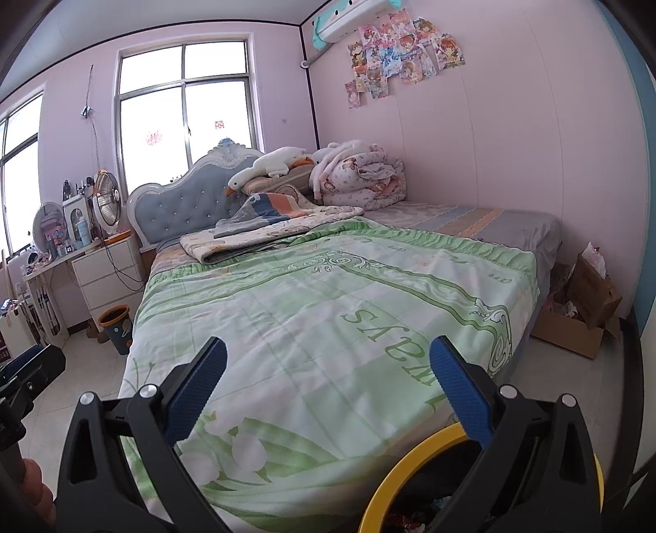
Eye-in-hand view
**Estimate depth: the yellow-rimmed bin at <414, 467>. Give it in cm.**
Close to 18.4 centimeters.

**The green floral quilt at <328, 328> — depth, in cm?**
About 43.3 centimeters.

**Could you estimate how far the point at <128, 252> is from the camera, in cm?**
About 146.4 centimeters from the camera.

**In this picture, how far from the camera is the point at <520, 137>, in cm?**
It's about 99.9 centimeters away.

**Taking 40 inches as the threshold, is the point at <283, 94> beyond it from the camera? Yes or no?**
yes

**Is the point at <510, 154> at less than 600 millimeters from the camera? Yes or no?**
no

